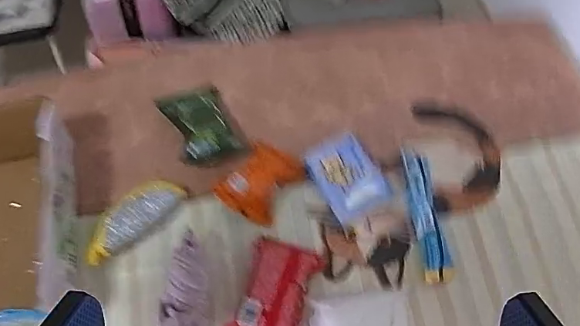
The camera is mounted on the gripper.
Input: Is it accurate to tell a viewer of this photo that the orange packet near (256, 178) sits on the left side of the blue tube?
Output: yes
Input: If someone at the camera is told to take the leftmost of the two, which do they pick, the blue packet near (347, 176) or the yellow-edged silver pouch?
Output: the yellow-edged silver pouch
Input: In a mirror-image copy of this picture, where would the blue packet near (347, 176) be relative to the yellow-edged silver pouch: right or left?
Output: left
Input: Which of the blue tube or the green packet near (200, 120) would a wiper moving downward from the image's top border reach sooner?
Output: the green packet
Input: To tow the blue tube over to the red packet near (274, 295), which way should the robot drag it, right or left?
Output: left
